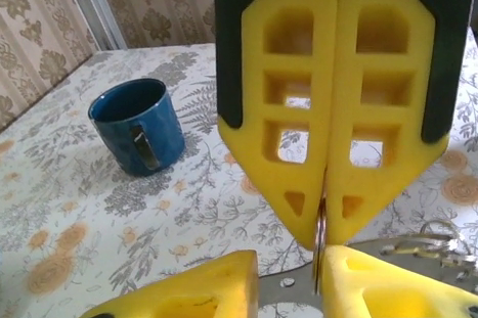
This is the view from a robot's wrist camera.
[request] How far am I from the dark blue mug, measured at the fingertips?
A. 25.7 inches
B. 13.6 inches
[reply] B.
